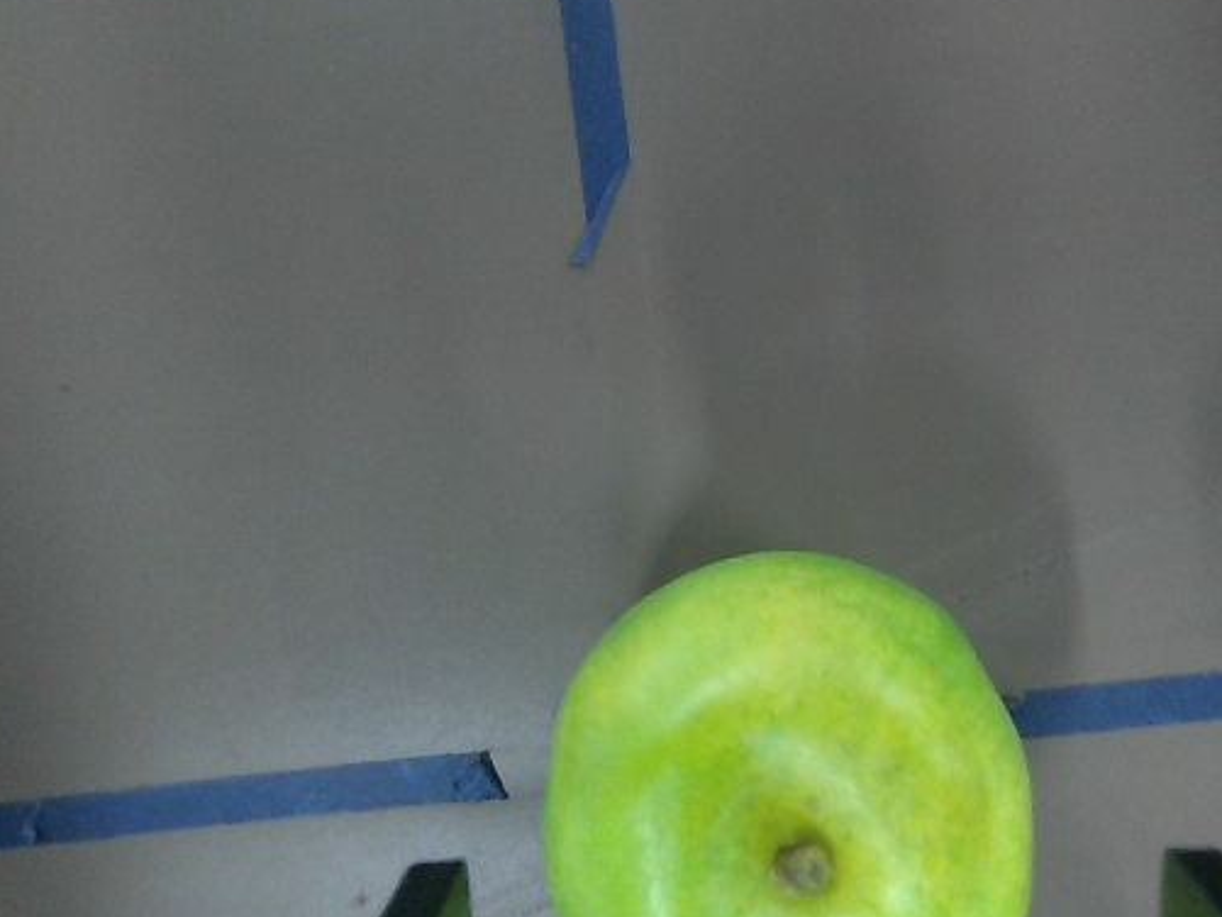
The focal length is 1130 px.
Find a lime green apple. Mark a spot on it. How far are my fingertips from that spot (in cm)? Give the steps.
Where the fingertips would meet: pixel (808, 881), depth ≈ 16.0 cm
Lime green apple: pixel (793, 825), depth ≈ 17.3 cm
Forward = object depth - fingertip depth = 17.3 - 16.0 = 1.3 cm
Right of the fingertips ≈ -0.1 cm
Down from the fingertips ≈ -0.4 cm
Total distance = √(forward² + right² + down²) = √(1.3² + (-0.1)² + (-0.4)²) = 1.4 cm
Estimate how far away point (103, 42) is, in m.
0.220
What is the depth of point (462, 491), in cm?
22.7
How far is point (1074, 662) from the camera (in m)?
0.226
